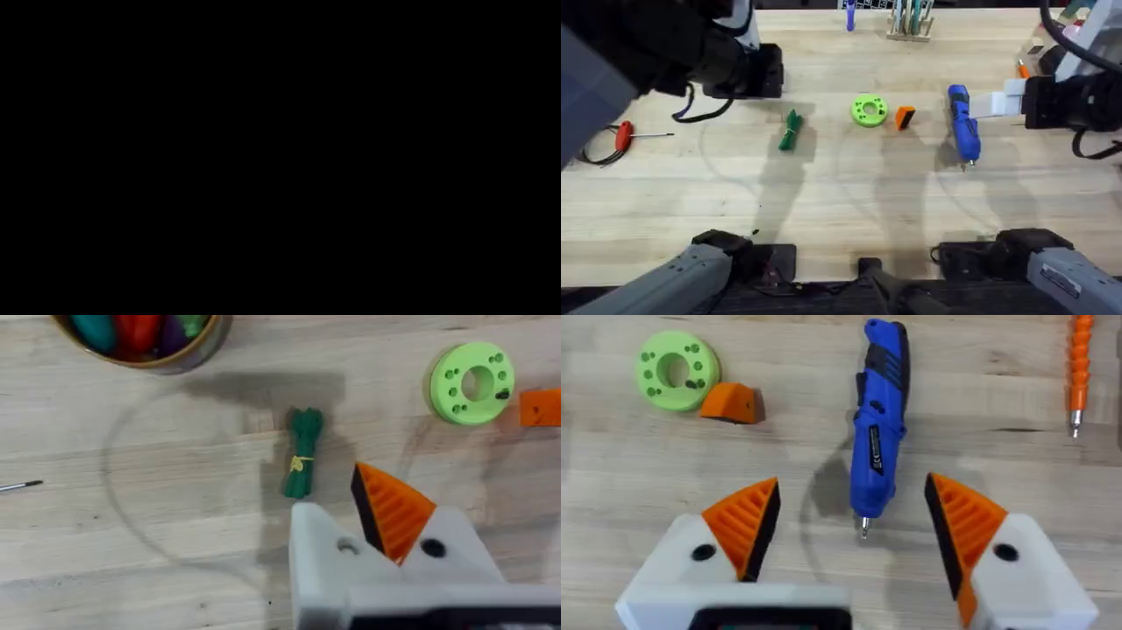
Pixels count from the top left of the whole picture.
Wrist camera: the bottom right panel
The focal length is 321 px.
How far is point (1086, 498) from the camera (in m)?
0.354
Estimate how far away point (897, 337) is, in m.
0.322
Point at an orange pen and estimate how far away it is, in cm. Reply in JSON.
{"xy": [1080, 368], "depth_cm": 33.6}
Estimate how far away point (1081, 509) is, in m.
0.355
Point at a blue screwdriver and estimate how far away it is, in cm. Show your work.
Pixel: (878, 419)
Opposite edges: (854, 427), (905, 430)
Span in the image = sqrt((905 - 854)^2 + (430 - 427)^2) = 51 px
Physical span: about 5.4 cm
Depth = focal length * physical span / span in the image = 321 * 5.4 / 51 = 34.0 cm
